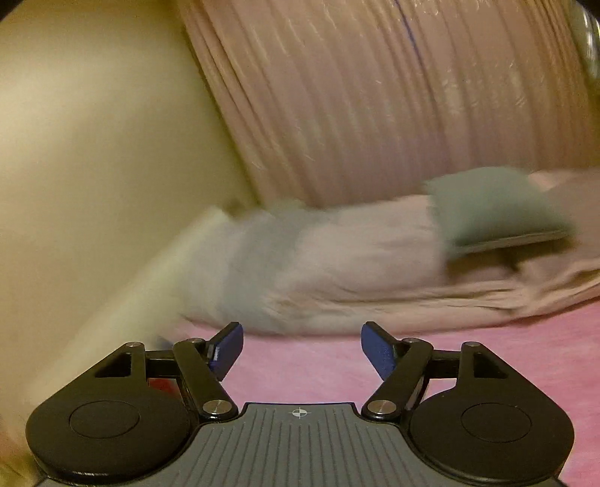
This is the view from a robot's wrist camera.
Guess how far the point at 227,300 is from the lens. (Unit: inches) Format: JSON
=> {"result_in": 40.1}
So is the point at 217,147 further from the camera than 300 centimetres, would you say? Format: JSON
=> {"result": false}
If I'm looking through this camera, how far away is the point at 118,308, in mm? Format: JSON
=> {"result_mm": 1055}
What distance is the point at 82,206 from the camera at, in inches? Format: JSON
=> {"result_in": 38.6}
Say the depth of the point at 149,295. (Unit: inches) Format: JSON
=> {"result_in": 44.0}
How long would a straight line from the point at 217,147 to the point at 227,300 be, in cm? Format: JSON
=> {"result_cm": 119.2}
